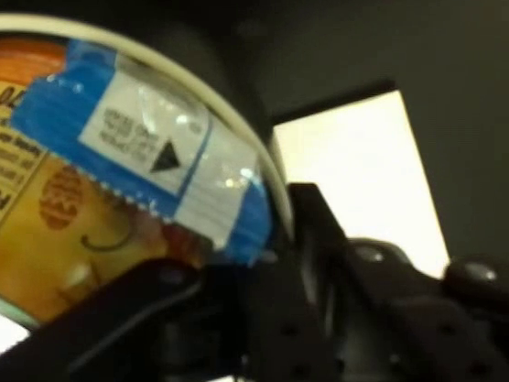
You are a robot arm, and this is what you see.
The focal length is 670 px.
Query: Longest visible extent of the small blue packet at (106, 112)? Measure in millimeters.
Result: 53
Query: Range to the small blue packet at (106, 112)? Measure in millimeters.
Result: 130
